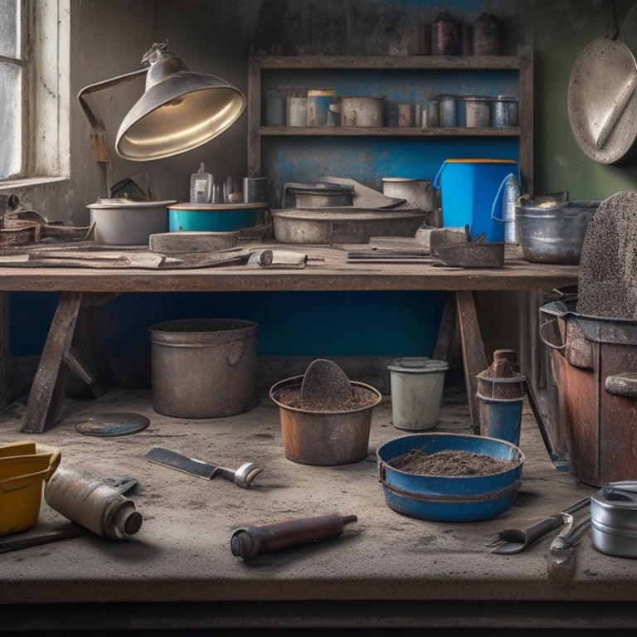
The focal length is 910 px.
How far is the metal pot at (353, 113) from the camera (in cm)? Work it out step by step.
Edge pixels: (329, 109), (383, 109)
Physical size ≈ 33.5 cm
Size in the image = 383 - 329 = 54 px
Depth = focal length · physical size / size in the image = 910 · 33.5 / 54 = 564.5 cm
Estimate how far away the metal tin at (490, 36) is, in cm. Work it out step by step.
Edge pixels: (487, 12), (487, 55)
Physical size ≈ 27.1 cm
Size in the image = 55 - 12 = 43 px
Depth = focal length · physical size / size in the image = 910 · 27.1 / 43 = 573.5 cm
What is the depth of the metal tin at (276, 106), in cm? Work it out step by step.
Edge pixels: (275, 90), (275, 126)
Physical size ≈ 23.3 cm
Size in the image = 126 - 90 = 36 px
Depth = focal length · physical size / size in the image = 910 · 23.3 / 36 = 589.0 cm
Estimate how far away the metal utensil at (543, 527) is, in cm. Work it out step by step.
Edge pixels: (490, 549), (588, 511)
Physical size ≈ 30.0 cm
Size in the image = √((588 - 490)² + (549 - 511)²) = 105 px
Depth = focal length · physical size / size in the image = 910 · 30.0 / 105 = 260.0 cm
